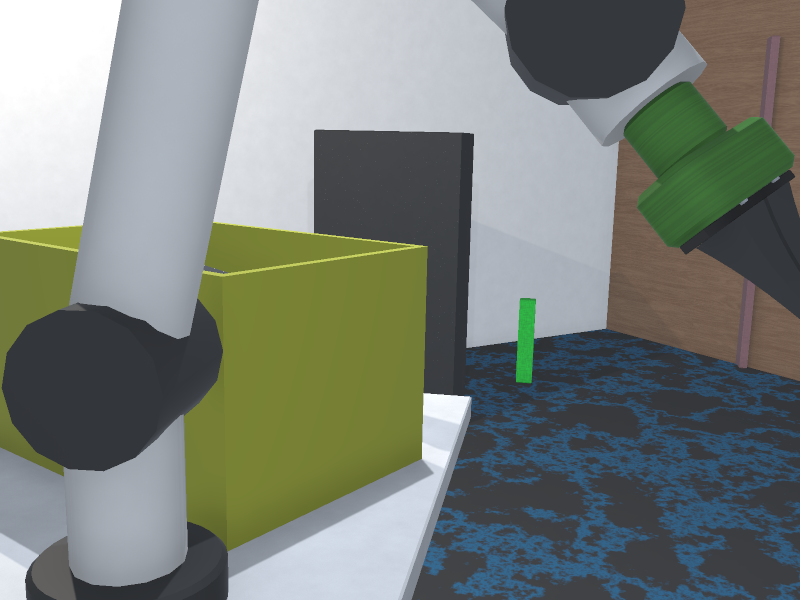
Say which is more distant from the camera: pixel <246, 41> or pixel <331, 492>.
Answer: Pixel <331, 492>
Less than 60 in between the lens and pixel <221, 246>? Write 1 for yes and 0 for no.
Answer: 1
Which one is deeper in the image, pixel <680, 356> or pixel <409, 557>?
Answer: Pixel <680, 356>
How far off is pixel <488, 393> from whoever took this picture (inches)? Round it.
Answer: ~135 in
How far away from the viewer does pixel <601, 373> sit (inches)? Round it.
Answer: ~148 in
